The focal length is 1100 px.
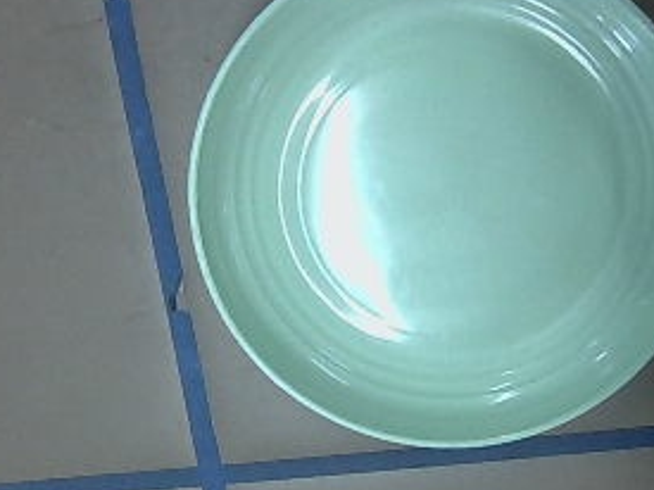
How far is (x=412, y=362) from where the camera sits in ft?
1.512

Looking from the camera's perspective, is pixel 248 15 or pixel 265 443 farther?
pixel 265 443

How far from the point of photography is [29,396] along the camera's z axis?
49.1 centimetres

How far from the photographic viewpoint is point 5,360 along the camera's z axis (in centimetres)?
48.7

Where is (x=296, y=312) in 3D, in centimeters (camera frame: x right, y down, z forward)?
(-1.3, 2.8, 45.8)

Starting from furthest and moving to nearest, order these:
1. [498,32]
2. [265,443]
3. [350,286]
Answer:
[265,443]
[350,286]
[498,32]

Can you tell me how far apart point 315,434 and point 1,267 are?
15.1 cm

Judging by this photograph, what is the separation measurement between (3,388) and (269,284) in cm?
13.3

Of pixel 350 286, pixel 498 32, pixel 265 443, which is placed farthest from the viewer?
pixel 265 443

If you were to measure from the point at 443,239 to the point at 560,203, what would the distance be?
4.9 centimetres

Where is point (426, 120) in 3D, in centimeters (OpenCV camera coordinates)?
(3.9, -4.8, 43.2)

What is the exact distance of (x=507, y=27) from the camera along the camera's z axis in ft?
1.371

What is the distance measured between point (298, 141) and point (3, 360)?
165mm

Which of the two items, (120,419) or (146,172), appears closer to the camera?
(146,172)

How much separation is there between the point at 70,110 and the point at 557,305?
0.211m

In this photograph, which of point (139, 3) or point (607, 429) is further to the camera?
point (607, 429)

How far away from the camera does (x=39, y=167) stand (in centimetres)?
46.0

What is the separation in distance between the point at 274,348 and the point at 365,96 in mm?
110

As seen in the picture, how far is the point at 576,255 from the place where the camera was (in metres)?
0.439

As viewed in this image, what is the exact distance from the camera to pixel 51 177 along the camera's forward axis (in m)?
0.461

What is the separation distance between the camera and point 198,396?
1.581ft

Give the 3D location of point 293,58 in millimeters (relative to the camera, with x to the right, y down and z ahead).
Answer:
(-12, -71, 428)

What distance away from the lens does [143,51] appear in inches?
17.37
